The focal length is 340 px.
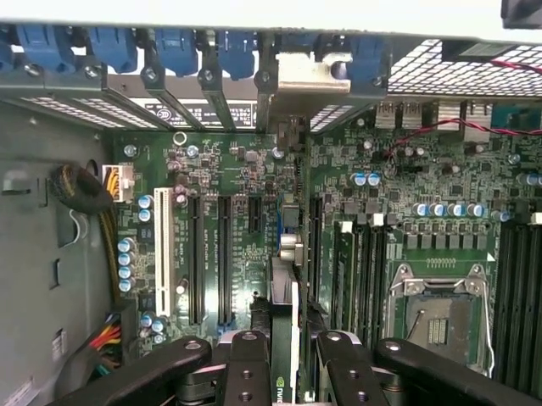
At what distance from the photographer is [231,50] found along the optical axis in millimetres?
105

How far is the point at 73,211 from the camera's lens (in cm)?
17.9

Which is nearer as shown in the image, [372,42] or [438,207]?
[372,42]

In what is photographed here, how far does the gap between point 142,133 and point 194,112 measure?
0.076 meters

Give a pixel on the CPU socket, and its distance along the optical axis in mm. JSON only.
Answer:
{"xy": [440, 314], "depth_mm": 243}

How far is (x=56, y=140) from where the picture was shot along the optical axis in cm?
16.9

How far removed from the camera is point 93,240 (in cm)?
20.9

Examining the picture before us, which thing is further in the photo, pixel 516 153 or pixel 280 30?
pixel 516 153

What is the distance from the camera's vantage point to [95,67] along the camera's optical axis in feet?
0.375

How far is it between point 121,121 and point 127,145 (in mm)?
39

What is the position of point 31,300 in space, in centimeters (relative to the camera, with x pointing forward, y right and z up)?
(15.2, -11.1, -4.5)

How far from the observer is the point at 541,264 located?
0.244 meters

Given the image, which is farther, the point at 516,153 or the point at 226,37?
the point at 516,153

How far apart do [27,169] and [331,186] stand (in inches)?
6.85

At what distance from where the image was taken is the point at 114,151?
0.731 feet

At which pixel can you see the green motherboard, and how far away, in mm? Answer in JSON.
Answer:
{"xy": [245, 178], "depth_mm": 230}

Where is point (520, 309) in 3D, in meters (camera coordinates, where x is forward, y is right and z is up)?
(0.247, 0.187, -0.080)

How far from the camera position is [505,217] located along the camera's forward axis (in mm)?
234

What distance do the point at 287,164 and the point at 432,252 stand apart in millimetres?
123

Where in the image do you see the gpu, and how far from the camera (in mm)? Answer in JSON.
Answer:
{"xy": [284, 287], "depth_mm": 138}
